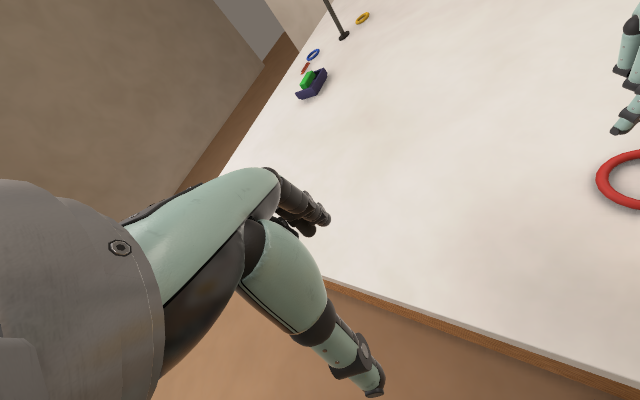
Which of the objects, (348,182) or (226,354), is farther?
(226,354)

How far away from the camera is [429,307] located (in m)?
0.374

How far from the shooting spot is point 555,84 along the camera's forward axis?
1.481 ft

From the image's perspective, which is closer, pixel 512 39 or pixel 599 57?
pixel 599 57

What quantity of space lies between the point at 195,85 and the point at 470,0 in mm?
4180

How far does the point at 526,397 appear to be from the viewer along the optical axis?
784 mm

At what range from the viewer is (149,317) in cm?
4.7

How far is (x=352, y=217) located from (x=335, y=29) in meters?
1.176

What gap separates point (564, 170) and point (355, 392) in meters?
1.108

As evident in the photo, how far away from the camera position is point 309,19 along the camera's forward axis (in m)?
2.660

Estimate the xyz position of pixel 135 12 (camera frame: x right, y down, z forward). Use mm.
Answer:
(-2454, -2494, 3350)

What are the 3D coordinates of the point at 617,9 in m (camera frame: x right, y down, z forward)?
(0.546, -0.349, 0.462)

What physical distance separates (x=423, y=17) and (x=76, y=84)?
3931mm

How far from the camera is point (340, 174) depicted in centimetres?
65.2

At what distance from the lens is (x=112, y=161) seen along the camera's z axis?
325.0 cm

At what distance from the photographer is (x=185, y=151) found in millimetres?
3890

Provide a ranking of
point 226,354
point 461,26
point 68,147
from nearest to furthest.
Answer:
point 461,26, point 226,354, point 68,147

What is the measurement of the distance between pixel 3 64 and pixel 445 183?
4.278m

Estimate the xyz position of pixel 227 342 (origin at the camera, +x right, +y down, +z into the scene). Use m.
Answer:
(-0.588, 0.906, 1.601)

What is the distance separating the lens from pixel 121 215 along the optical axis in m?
3.346

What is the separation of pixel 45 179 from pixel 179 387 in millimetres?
2872

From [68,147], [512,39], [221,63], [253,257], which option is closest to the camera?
[253,257]

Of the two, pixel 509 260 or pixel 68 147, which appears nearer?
pixel 509 260
